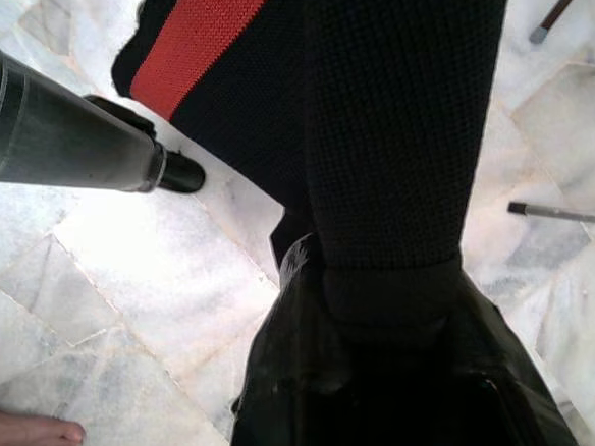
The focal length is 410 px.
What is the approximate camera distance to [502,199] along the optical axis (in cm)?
77.2

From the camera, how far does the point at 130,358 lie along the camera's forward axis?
771 millimetres

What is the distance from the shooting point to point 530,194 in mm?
777

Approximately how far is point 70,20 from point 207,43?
78.3 cm

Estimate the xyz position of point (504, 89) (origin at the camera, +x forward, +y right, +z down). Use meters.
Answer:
(0.759, 0.388, -0.251)

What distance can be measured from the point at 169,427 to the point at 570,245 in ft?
2.818

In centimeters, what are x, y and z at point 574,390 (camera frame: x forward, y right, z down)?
(82.7, 56.8, 34.4)

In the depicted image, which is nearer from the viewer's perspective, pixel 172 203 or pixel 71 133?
pixel 71 133

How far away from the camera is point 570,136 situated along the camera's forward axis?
776mm

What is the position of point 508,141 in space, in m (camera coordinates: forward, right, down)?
(0.761, 0.397, -0.154)

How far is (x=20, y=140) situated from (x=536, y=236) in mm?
833

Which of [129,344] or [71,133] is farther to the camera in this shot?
[129,344]

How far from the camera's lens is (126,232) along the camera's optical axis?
29.40 inches

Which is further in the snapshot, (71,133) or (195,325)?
(195,325)

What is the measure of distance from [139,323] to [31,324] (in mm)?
194

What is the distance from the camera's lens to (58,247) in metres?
0.743

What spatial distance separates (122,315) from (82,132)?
564 millimetres

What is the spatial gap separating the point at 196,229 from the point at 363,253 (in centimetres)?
71.9

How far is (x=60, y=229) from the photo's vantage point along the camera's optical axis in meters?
0.740

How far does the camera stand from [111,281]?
0.753m

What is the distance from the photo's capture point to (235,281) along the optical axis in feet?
2.519
